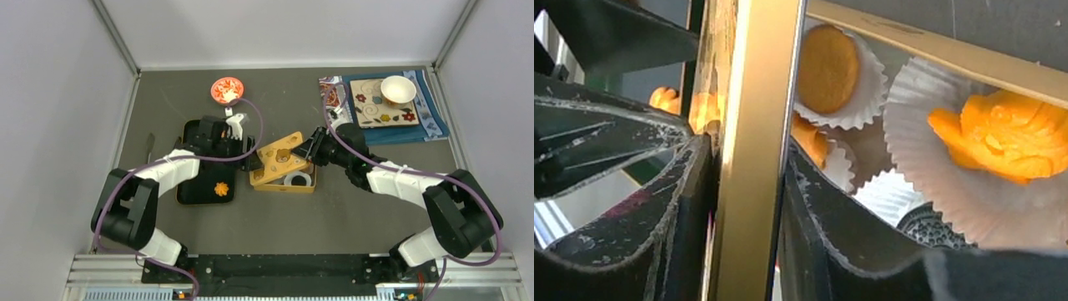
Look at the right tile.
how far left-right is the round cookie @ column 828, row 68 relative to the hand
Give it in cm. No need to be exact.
right 4
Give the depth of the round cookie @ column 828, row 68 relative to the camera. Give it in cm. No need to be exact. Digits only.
25
